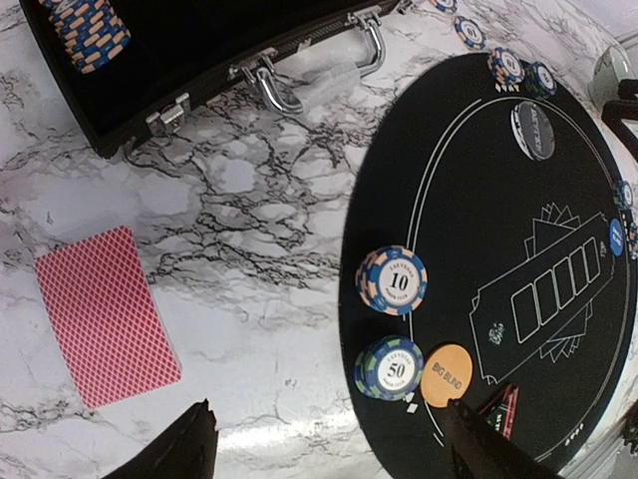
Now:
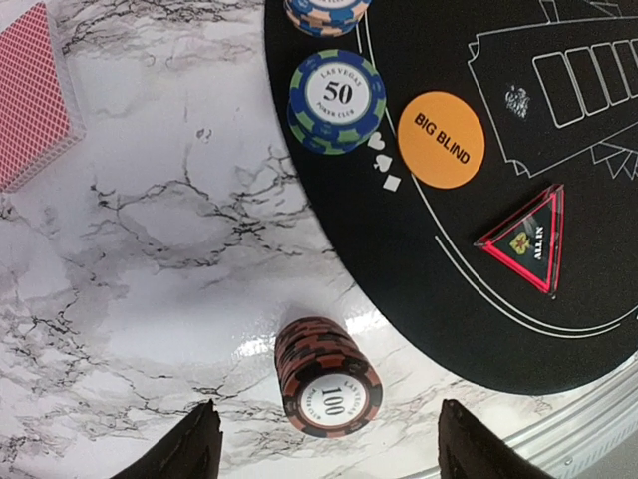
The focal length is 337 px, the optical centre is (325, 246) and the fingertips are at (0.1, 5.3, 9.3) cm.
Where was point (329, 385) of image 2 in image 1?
out of view
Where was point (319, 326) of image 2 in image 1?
out of view
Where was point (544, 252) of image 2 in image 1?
[501, 428]
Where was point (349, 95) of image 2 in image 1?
[402, 371]
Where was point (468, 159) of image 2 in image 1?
[460, 385]
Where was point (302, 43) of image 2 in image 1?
[368, 315]
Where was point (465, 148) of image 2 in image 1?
[459, 379]
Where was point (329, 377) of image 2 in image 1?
out of view
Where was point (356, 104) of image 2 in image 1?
[406, 376]
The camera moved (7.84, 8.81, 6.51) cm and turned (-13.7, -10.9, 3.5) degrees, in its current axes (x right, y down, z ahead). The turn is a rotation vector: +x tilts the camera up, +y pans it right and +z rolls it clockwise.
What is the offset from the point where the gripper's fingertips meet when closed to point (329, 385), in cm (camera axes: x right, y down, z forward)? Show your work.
Match in image 1: out of view, so can't triangulate
Estimated depth ~ 12.1 cm
Right of the camera ~ 0.2 cm
Down from the camera ~ 5.3 cm
From the fingertips = (right, down, depth) - fingertips = (0.2, 5.3, 12.1) - (0.1, 5.3, 9.3) = (0.1, 0.0, 2.8) cm
Between the fingers? no
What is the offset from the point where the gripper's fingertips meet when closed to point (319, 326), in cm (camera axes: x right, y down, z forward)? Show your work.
Match in image 1: out of view, so can't triangulate
Estimated depth ~ 14.9 cm
Right of the camera = (x - centre x) * depth / focal length = (319 - 325) * 14.9 / 337 = -0.3 cm
Down from the camera = (y - centre y) * depth / focal length = (326 - 246) * 14.9 / 337 = 3.5 cm
From the fingertips = (right, down, depth) - fingertips = (-0.3, 3.5, 14.9) - (0.1, 5.3, 9.3) = (-0.4, -1.8, 5.6) cm
Between the fingers? no
